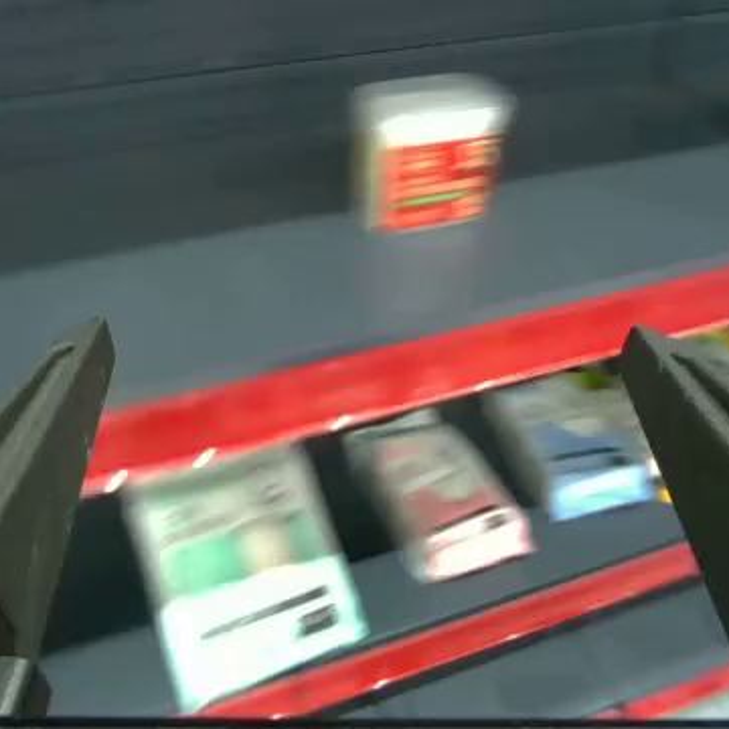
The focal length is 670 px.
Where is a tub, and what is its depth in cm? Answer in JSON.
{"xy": [428, 150], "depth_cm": 42.3}
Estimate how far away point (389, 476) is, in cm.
78.3
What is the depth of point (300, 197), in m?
0.519
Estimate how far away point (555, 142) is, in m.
0.562
